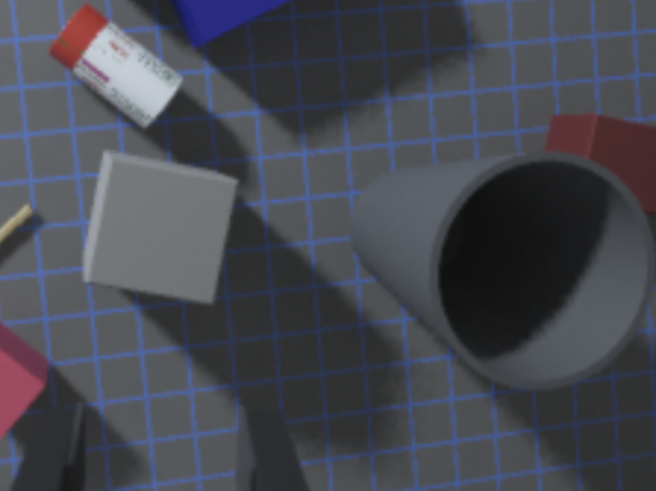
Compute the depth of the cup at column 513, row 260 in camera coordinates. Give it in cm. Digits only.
32.3
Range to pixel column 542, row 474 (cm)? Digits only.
39.1
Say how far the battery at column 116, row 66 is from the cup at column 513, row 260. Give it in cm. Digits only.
17.8
